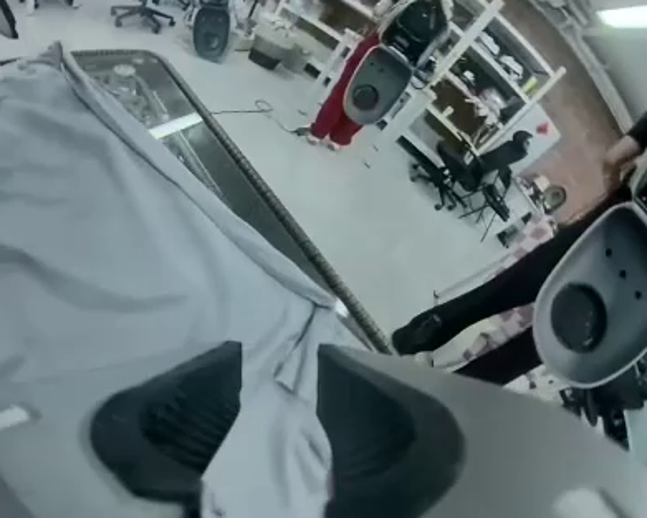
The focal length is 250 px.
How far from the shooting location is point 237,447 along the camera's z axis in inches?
5.92

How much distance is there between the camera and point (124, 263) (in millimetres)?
153

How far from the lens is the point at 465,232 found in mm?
2767

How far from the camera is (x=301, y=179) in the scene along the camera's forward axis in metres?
1.541

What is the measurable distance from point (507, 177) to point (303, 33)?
3090 mm

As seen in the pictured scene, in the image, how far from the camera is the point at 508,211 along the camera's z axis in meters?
2.773

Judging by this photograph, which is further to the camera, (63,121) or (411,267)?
(411,267)

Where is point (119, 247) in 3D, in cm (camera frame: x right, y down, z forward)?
(-15.6, -0.4, 15.4)

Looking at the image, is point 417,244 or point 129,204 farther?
point 417,244

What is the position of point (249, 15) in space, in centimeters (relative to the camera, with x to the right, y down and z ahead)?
(-92.2, -343.0, 241.7)

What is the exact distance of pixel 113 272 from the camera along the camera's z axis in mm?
146

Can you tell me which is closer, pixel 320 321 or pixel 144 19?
pixel 320 321

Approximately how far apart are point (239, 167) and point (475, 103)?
3200 mm

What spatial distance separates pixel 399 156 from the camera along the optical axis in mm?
2745

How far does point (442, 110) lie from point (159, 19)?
3.386m

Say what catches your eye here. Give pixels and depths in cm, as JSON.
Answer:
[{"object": "pants", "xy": [60, 230], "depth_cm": 12.6}]

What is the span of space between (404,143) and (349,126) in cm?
165.7

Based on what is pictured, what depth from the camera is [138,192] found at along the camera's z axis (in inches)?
6.78
